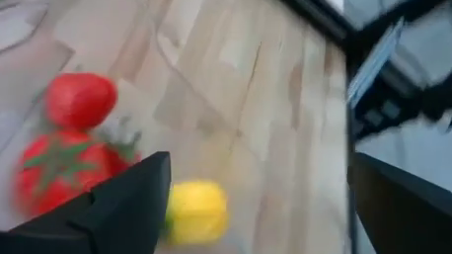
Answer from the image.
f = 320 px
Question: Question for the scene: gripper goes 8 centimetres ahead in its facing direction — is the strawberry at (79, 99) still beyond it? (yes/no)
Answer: Yes.

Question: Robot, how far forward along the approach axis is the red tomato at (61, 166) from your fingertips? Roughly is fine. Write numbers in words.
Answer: Seven centimetres.

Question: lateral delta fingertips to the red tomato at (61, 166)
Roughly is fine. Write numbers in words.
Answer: Left eleven centimetres.

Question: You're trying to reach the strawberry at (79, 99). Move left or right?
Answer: Left.

